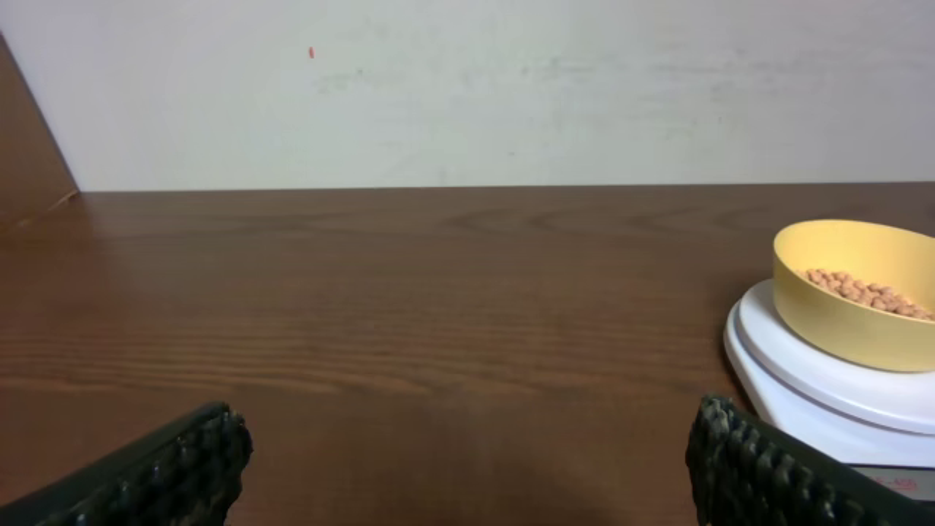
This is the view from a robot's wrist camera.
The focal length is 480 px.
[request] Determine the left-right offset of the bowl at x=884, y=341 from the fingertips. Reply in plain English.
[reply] The horizontal offset in the image from the tool tip to the bowl is 23.0 cm to the right.
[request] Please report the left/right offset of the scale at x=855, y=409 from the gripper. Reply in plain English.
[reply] Compared with the fingertips, the scale sits off to the side by 20.9 cm to the right.
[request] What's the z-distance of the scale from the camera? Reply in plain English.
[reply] In this image, the depth of the scale is roughly 25.5 cm.
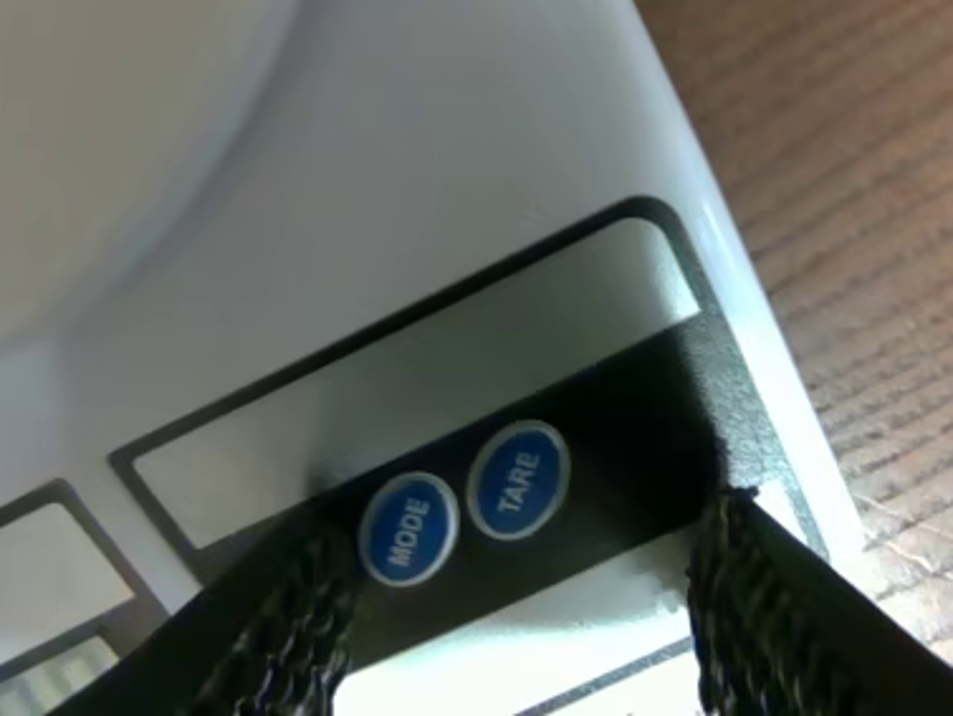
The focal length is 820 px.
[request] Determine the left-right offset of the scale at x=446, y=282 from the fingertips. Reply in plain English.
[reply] The horizontal offset in the image from the tool tip to the scale is 0.7 cm to the left.
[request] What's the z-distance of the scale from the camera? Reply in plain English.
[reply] In this image, the depth of the scale is roughly 8.9 cm.
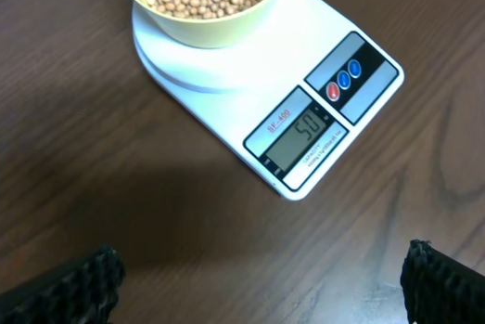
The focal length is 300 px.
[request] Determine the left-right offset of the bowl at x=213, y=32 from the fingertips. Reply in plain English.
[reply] The horizontal offset in the image from the tool tip to the bowl is 3.5 cm to the left.
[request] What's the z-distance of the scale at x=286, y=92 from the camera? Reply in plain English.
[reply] In this image, the depth of the scale is roughly 23.8 cm.
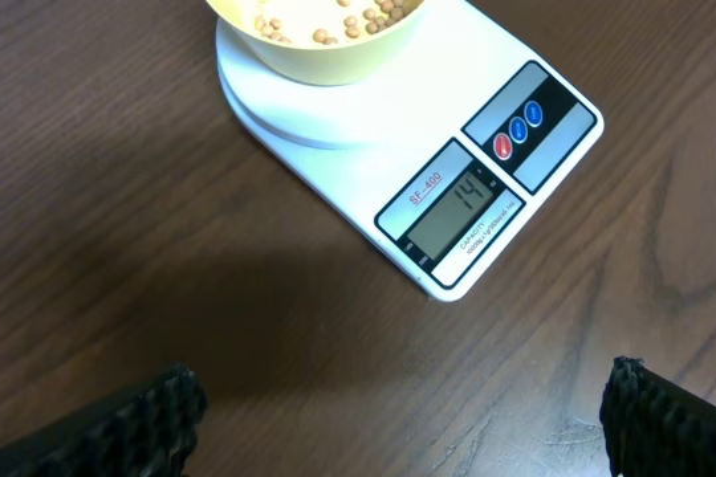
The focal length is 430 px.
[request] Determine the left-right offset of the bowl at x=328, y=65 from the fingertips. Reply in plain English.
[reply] The horizontal offset in the image from the tool tip to the bowl is 3.7 cm to the left.
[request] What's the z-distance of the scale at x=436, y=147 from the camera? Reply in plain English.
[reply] In this image, the depth of the scale is roughly 23.8 cm.
